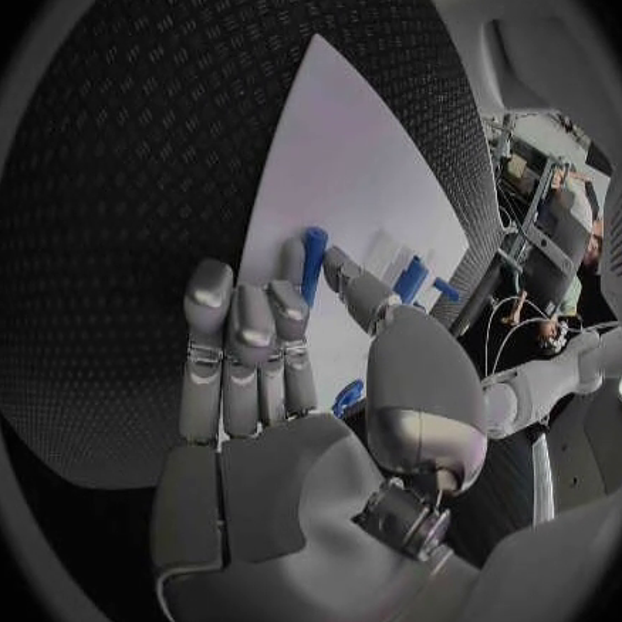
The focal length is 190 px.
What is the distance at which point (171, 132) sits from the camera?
0.201 ft

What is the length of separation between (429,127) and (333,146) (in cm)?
10.3

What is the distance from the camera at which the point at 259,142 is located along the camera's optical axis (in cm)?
8.5

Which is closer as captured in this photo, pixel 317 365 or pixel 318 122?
pixel 318 122

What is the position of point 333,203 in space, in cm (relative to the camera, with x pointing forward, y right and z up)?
(12.1, 1.5, 5.8)

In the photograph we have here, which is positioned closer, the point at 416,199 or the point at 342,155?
the point at 342,155

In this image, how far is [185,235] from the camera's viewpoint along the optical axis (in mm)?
93

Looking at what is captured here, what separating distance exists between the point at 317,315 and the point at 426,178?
0.15 meters

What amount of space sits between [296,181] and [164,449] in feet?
1.01

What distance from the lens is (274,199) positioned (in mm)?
102

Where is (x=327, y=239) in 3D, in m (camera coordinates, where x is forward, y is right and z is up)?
(0.123, 0.011, 0.038)

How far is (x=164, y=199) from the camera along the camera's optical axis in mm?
77

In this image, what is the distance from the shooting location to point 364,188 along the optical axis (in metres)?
0.12

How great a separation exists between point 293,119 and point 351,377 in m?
0.31

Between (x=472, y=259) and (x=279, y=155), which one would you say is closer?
(x=279, y=155)

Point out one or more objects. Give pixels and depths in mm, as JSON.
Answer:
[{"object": "small blue peg", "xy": [313, 254], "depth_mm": 126}, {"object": "board", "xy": [337, 149], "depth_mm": 100}]

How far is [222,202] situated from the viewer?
0.09 metres

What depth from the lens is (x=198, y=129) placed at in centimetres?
6.7
